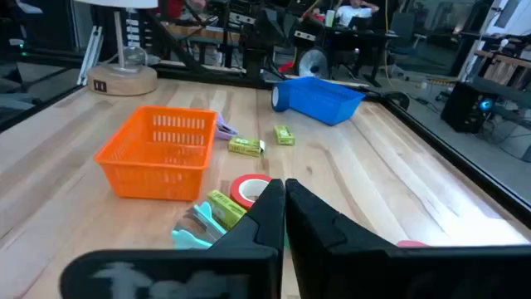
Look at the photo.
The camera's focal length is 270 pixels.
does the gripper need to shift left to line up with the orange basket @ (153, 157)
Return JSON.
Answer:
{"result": true}
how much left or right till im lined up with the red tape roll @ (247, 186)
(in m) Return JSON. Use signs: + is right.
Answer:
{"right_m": -0.031}
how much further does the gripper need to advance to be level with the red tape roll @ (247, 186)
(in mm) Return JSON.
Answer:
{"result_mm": 191}
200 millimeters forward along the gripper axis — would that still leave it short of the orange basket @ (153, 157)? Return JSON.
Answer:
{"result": true}
